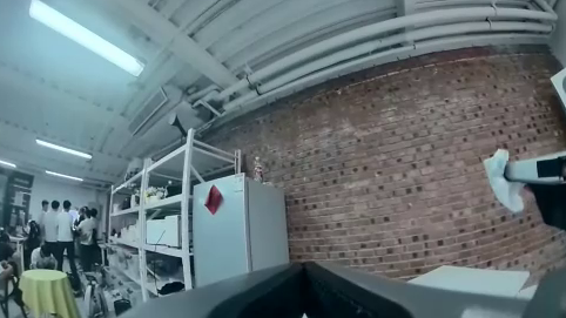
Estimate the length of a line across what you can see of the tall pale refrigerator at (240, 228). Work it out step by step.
True size ≈ 68.2 cm
Edges: (192, 232), (286, 225)
Apparent size = √((286 - 192)² + (232 - 225)²) = 94 px
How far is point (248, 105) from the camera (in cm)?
187.2
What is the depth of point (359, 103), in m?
1.400
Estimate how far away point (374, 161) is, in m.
1.265
